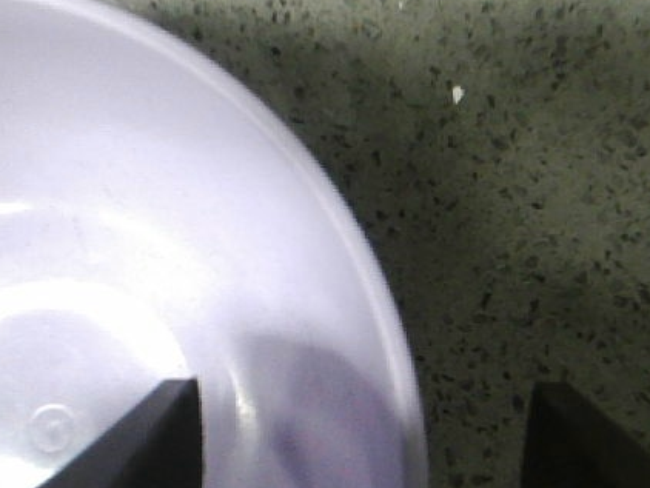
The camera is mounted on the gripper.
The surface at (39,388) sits 155 millimetres from the camera.
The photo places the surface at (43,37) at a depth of 114 millimetres.
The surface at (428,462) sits 156 millimetres from the camera.
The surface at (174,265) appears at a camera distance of 147 millimetres.
